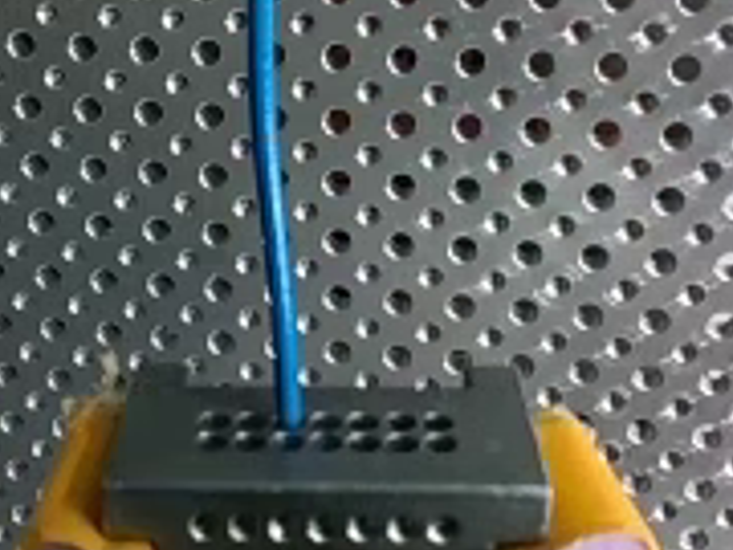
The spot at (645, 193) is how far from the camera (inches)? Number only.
14.6

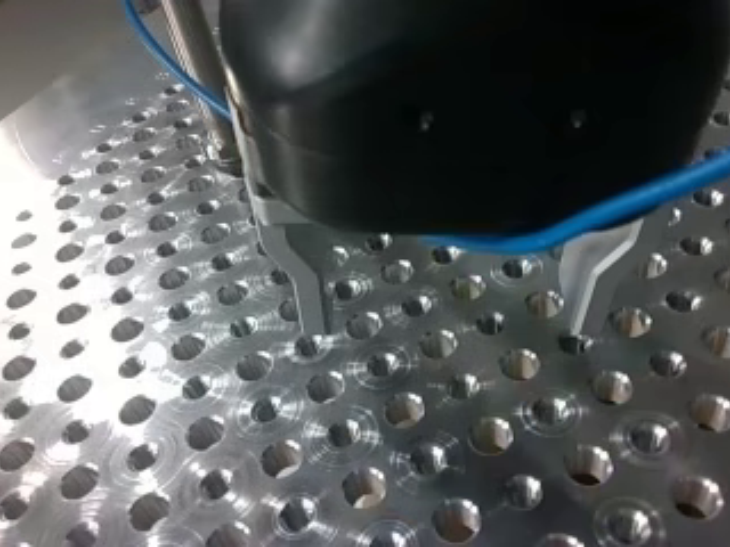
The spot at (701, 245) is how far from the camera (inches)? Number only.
6.8

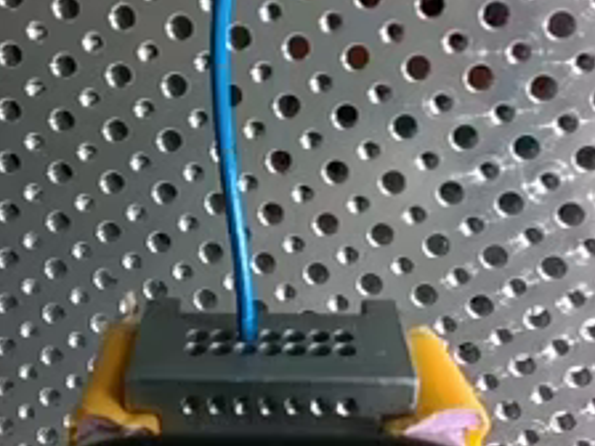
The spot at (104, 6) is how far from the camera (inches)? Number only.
10.6

